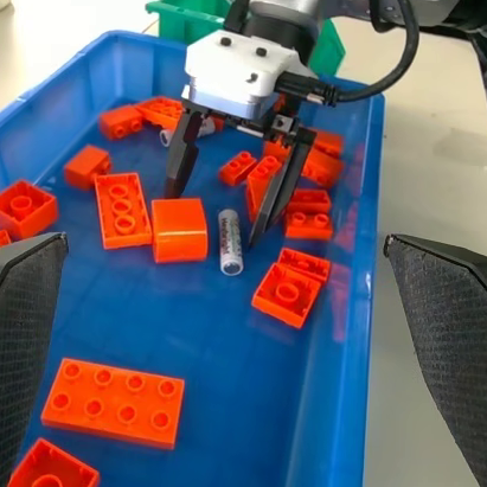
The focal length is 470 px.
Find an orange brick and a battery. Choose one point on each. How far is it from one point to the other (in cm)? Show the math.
Orange brick: at (133, 407), depth: about 20.1 cm
Battery: at (230, 250), depth: about 27.7 cm
Difference in the image plane: about 8.0 cm
Depth difference = 27.7 - 20.1 = 7.6 cm
Distance = sqrt(difference in the image plane^2 + depth difference^2) = sqrt(8.0^2 + 7.6^2) = 11.0 cm
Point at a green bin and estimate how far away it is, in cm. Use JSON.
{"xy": [180, 17], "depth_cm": 38.9}
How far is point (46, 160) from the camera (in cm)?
33.0
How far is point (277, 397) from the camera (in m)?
0.22
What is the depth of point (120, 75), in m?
0.40
